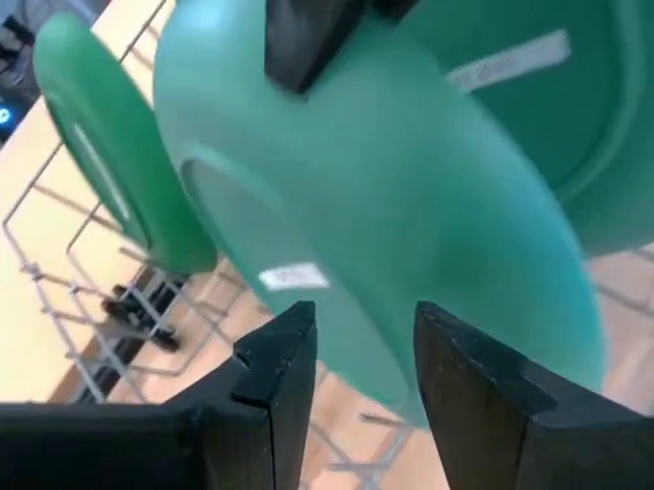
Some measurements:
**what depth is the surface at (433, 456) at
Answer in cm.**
33.0 cm

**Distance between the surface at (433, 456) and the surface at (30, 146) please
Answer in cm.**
98.9 cm

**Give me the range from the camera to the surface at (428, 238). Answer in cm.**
12.1 cm

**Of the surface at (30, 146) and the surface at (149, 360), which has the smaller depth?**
the surface at (149, 360)

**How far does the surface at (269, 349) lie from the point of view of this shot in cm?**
7.7 cm

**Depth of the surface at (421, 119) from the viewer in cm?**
11.4 cm

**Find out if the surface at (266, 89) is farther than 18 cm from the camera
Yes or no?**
no

